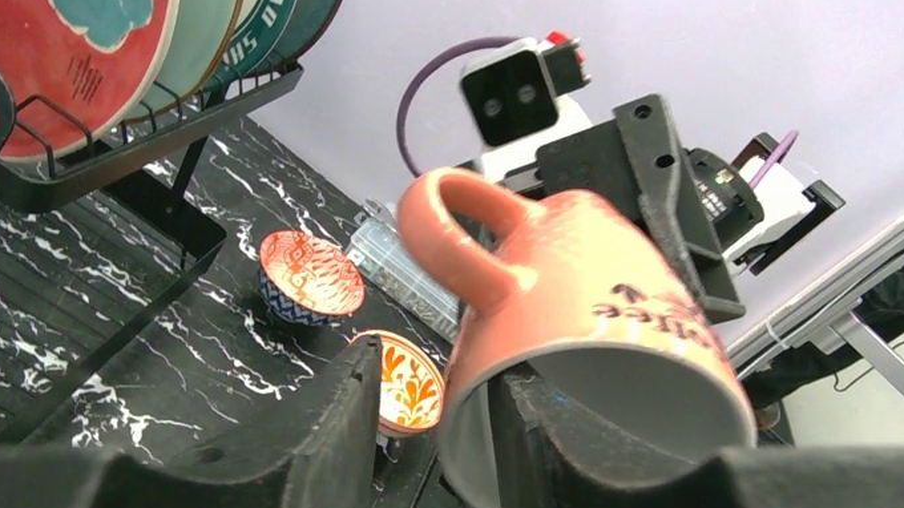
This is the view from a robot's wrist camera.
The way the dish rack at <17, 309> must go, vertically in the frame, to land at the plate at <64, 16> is up.
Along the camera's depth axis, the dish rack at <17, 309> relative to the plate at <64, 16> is farther.
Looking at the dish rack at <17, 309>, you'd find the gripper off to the right in this shot.
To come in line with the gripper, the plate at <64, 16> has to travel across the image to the right.
